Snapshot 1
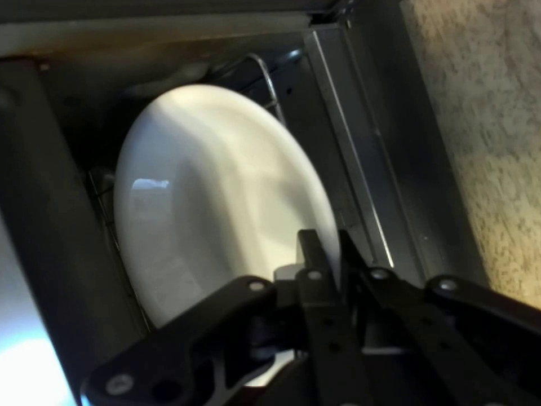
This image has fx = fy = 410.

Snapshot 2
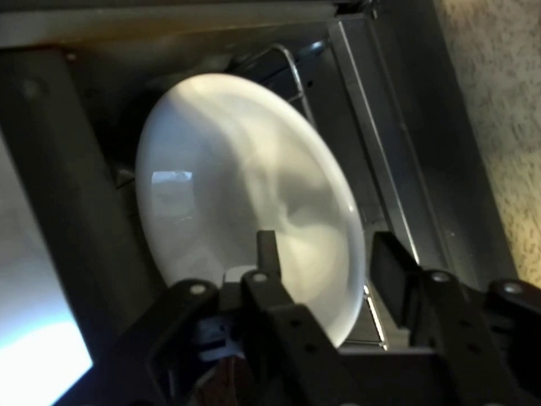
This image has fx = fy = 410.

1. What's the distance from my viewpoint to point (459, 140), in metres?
0.211 m
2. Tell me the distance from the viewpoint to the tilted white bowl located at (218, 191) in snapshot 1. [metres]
0.203 m
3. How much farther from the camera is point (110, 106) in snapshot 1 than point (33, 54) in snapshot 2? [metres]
0.087 m
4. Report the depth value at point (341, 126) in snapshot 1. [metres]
0.217 m
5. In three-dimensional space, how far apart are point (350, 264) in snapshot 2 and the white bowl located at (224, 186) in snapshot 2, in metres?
0.078 m
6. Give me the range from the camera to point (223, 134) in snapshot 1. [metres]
0.179 m
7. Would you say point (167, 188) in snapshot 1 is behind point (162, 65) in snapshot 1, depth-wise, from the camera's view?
yes
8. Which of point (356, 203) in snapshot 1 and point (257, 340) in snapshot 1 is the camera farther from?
point (356, 203) in snapshot 1
